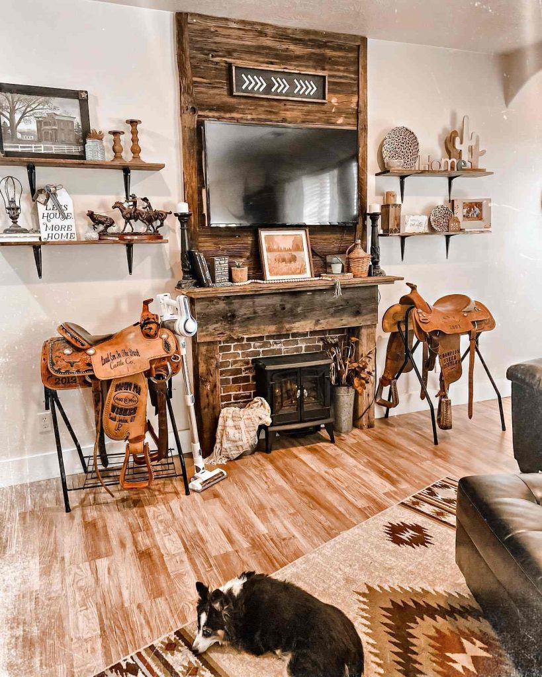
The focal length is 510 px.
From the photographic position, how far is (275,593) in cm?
161

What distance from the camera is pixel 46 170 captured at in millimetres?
2648

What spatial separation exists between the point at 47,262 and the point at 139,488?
1286 millimetres

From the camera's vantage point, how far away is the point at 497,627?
147 centimetres

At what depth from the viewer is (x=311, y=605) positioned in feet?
5.20

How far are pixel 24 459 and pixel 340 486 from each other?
171 centimetres

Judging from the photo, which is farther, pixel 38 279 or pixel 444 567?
pixel 38 279

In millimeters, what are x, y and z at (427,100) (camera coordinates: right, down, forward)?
(1056, -1609, 3443)

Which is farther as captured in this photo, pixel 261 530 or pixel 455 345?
pixel 455 345

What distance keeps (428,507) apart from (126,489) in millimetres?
1506

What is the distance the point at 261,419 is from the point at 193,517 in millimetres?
785

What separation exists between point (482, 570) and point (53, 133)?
2675 mm

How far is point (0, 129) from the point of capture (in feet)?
8.14

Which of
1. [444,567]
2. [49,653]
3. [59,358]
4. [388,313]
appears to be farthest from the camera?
[388,313]

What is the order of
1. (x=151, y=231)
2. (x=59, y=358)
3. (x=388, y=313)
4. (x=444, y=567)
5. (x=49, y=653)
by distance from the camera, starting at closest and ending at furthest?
1. (x=49, y=653)
2. (x=444, y=567)
3. (x=59, y=358)
4. (x=151, y=231)
5. (x=388, y=313)

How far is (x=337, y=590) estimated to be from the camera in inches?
72.6

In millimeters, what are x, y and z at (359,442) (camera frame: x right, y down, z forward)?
(560, 658, 3215)

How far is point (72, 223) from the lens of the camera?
2660mm

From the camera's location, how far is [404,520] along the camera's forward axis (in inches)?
90.1

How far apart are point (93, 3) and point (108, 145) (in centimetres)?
70

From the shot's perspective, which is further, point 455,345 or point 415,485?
point 455,345

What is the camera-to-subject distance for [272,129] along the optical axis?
3039mm

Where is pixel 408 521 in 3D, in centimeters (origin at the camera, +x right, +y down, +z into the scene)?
(62, 82, 228)
